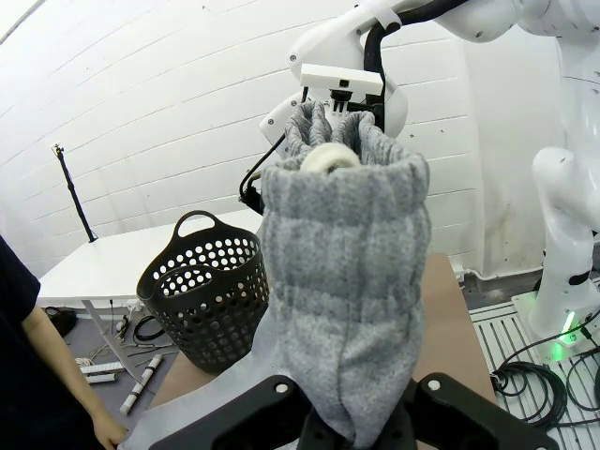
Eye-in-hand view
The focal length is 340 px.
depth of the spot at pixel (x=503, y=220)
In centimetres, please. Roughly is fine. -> 167 cm
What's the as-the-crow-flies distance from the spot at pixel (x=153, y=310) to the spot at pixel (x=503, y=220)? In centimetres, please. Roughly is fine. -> 182 cm
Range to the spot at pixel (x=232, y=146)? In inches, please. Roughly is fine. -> 68 in
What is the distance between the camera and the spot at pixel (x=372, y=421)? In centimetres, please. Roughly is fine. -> 8 cm
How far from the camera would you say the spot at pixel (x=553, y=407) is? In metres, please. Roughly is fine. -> 0.42 m
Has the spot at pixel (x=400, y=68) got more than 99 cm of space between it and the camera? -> yep
